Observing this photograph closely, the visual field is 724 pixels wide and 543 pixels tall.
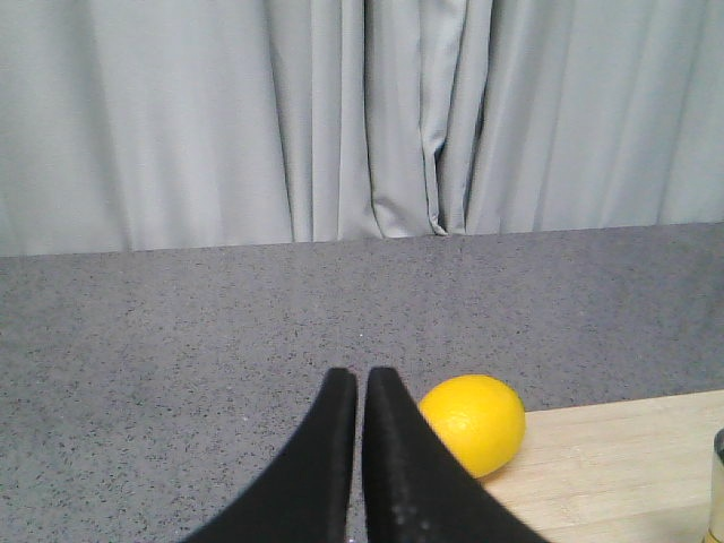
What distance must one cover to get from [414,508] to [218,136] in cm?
61.7

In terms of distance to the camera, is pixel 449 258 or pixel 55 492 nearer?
pixel 55 492

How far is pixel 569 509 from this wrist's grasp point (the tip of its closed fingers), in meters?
0.336

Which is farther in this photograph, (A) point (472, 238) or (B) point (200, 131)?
(A) point (472, 238)

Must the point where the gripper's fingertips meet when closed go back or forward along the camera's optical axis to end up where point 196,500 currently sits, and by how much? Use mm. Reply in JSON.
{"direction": "forward", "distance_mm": 279}

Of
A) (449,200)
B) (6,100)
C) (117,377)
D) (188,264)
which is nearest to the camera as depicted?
(117,377)

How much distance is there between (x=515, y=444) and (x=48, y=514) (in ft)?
1.051

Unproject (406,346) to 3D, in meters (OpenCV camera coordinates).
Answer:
(0.043, 0.097, 0.551)

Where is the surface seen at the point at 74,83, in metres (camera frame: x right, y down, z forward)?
(-0.301, -0.173, 0.587)

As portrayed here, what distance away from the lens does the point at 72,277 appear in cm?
62.8

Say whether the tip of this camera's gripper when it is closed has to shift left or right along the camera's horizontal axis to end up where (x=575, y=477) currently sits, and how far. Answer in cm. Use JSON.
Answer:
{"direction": "right", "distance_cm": 15.4}

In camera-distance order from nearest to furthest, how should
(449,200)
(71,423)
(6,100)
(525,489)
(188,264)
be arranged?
(525,489), (71,423), (6,100), (188,264), (449,200)

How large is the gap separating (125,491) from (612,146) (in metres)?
0.688

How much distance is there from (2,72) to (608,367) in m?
0.658

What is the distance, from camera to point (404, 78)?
620mm

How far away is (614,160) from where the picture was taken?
758 mm

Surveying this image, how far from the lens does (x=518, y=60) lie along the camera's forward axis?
0.648m

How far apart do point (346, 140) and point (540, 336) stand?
305 millimetres

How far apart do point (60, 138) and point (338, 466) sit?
0.636 m

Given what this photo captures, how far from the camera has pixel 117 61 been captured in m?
0.601

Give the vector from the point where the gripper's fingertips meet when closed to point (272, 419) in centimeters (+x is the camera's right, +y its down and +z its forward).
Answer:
(-7.5, 10.8, 34.6)

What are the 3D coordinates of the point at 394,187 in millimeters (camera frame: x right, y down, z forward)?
(40, -78, 708)

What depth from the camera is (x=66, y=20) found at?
0.560 metres

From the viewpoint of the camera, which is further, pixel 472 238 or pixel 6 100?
pixel 472 238

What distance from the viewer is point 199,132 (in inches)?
25.10

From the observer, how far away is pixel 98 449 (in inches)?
16.90

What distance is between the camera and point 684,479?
0.410 metres
